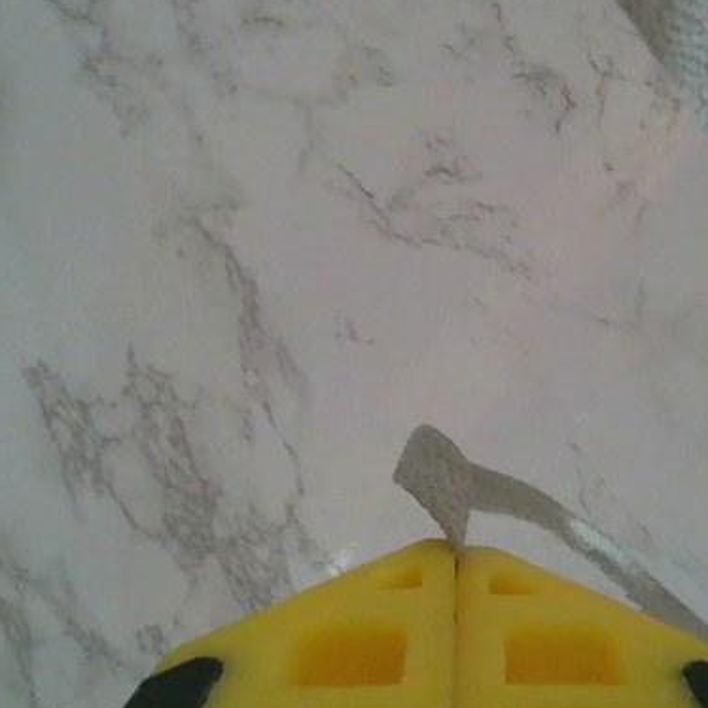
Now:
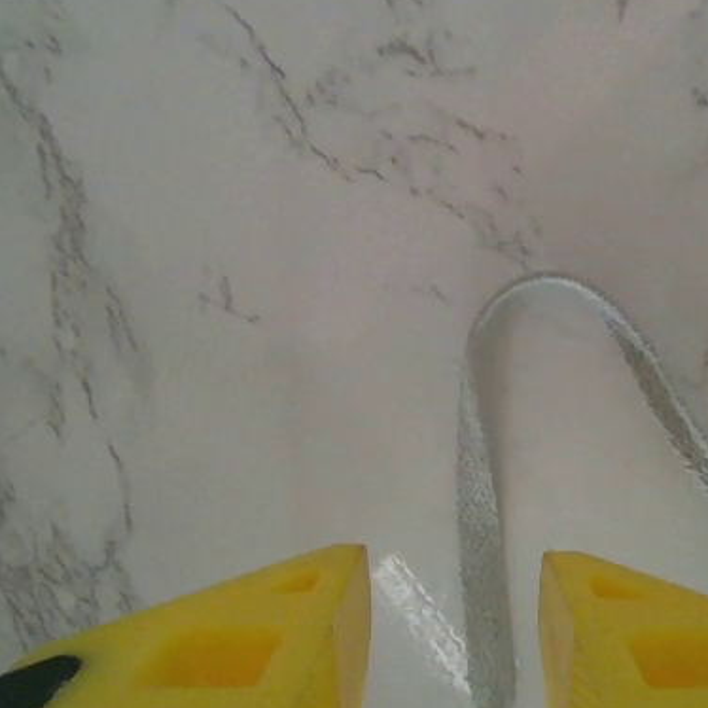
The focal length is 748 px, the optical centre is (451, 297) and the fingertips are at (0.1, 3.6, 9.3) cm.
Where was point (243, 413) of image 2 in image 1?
[370, 401]
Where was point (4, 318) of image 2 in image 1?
[209, 375]
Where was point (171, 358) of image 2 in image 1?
[320, 377]
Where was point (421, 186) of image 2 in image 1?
[461, 243]
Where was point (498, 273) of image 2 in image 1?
[513, 284]
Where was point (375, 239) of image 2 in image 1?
[438, 279]
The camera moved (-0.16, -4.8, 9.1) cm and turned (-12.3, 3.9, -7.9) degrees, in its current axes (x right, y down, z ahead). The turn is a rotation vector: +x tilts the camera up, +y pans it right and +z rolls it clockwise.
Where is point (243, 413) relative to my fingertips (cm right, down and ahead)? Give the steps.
In image 1: (370, 401)
Lens distortion: small
Corrected for the turn = (370, 401) rotated by (12.3, -3.9, 7.9) degrees = (316, 225)
Disparity in y = 225 - 413 = -188 px
Pixels from centre = 225 - 297 = -72 px
Depth = (focal length * move down - pixels from centre * move ahead) / disparity = (748 * (-4.8) - (-72) * 9.1) / (-188) = (-3590.4 - (-655.2)) / (-188) = -2935.2 / (-188) = 15.6 cm
Right of the camera = (x - centre x) * depth / focal length = (243 - 451) * 15.6 / 748 = -4.3 cm
Down from the camera = (y - centre y) * depth / focal length = (413 - 297) * 15.6 / 748 = 2.4 cm
From the fingertips = (right, down, depth) - fingertips = (-4.3, 2.4, 15.6) - (0.1, 3.6, 9.3) = (-4.4, -1.2, 6.3) cm
Between the fingers? no
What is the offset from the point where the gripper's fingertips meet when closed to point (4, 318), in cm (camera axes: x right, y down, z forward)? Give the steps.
In image 1: (209, 375)
Lens distortion: small
Corrected for the turn = (209, 375) rotated by (12.3, -3.9, 7.9) degrees = (152, 175)
Disparity in x = 152 - 4 = 148 px
Pixels from centre = 152 - 451 = -299 px
Depth = (focal length * move right - pixels from centre * move ahead) / disparity = (748 * (-0.16) - (-299) * 9.1) / 148 = (-119.68 - (-2720.9)) / 148 = 2601.22 / 148 = 17.6 cm
Right of the camera = (x - centre x) * depth / focal length = (4 - 451) * 17.6 / 748 = -10.5 cm
Down from the camera = (y - centre y) * depth / focal length = (318 - 297) * 17.6 / 748 = 0.5 cm
From the fingertips = (right, down, depth) - fingertips = (-10.5, 0.5, 17.6) - (0.1, 3.6, 9.3) = (-10.6, -3.1, 8.3) cm
Between the fingers? no
